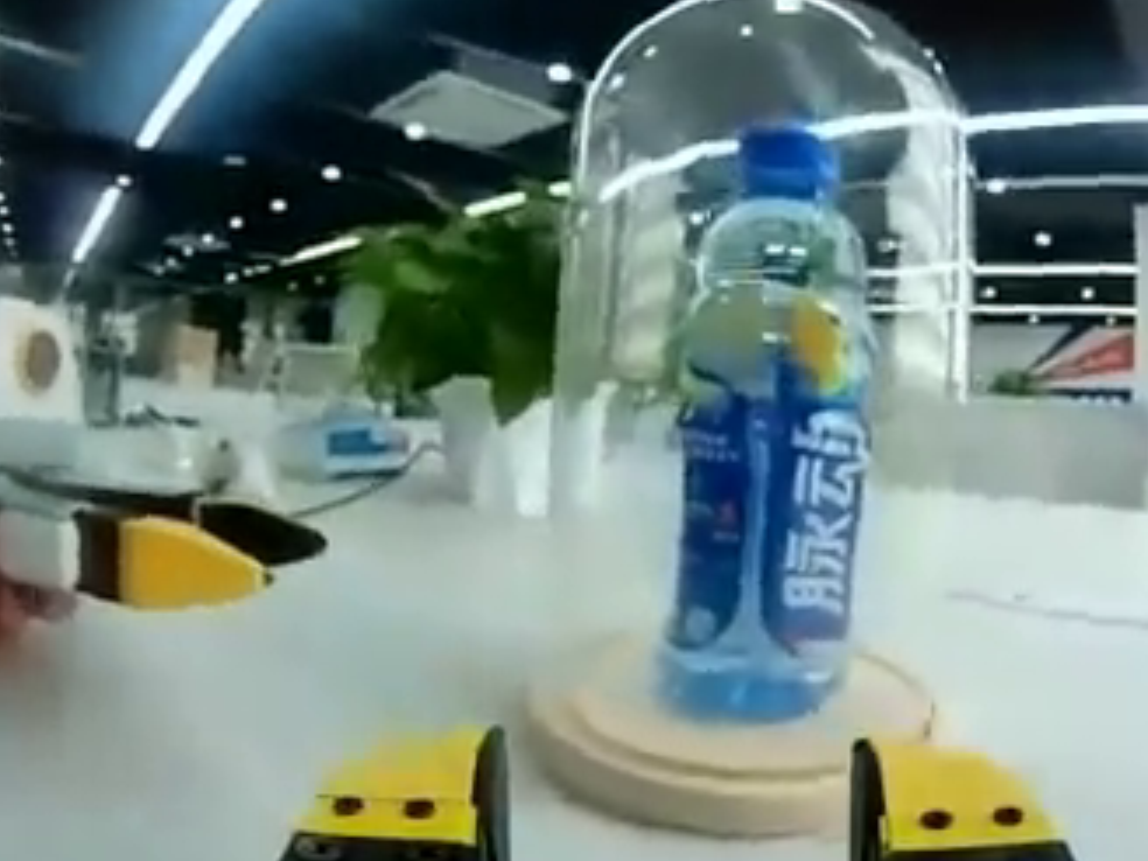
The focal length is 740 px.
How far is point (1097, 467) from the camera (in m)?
1.030
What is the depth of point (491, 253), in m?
0.639
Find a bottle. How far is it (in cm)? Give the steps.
Location: (778, 309)
Opposite edges: (679, 417), (864, 430)
Size in the image = √((864 − 679)² + (430 − 417)²) = 185 px
True size ≈ 6.3 cm
Distance = focal length × true size ÷ size in the image = 740 × 6.3 ÷ 185 = 25.2 cm
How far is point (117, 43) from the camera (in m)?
2.951
